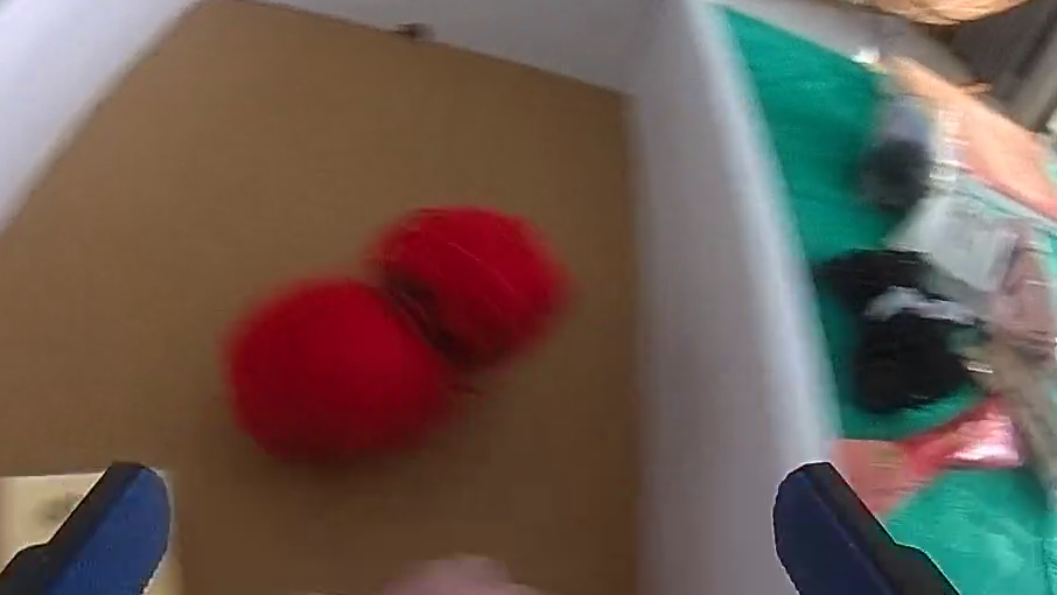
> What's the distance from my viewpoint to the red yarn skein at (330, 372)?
That's 19.8 cm.
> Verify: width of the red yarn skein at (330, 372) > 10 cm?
No
